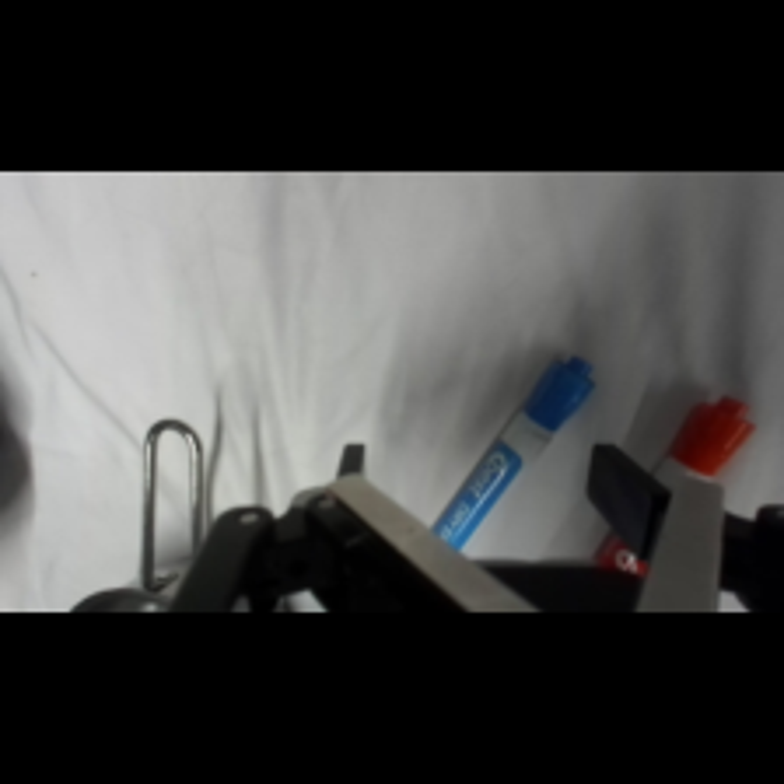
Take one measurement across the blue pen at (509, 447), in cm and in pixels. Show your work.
True size ≈ 1.5 cm
Opposite edges: (499, 439), (529, 463)
Apparent size = √((529 - 499)² + (463 - 439)²) = 38 px
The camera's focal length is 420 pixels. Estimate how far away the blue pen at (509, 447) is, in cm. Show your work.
Depth = focal length · true size / apparent size = 420 · 1.5 / 38 = 16.6 cm
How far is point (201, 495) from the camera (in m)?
0.222
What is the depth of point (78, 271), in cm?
21.1
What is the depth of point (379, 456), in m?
0.193
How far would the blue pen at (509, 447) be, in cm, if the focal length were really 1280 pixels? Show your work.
Depth = focal length · true size / apparent size = 1280 · 1.5 / 38 = 50.5 cm
